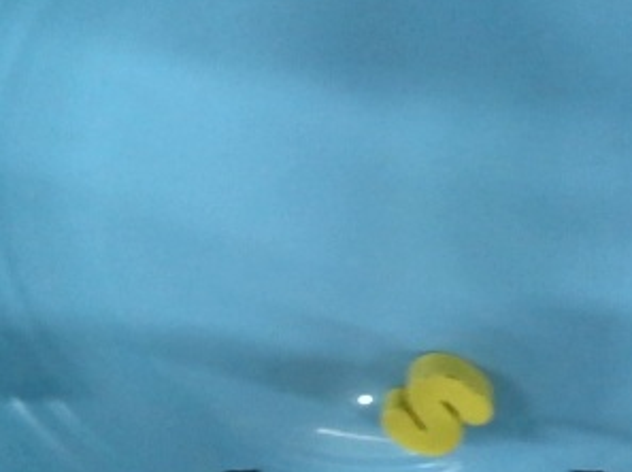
Which one is less deep in the scene, pixel (254, 26) or pixel (184, 247)? pixel (254, 26)
Which one is less deep in the scene, pixel (584, 396) or pixel (435, 52)? pixel (435, 52)
Which one is less deep in the scene, pixel (162, 351) or pixel (354, 183)? pixel (354, 183)
What is the depth value of the blue plate at (101, 105)? approx. 0.174 m
Please tell me the depth of pixel (486, 128) as seen from the camera. approx. 0.160 m
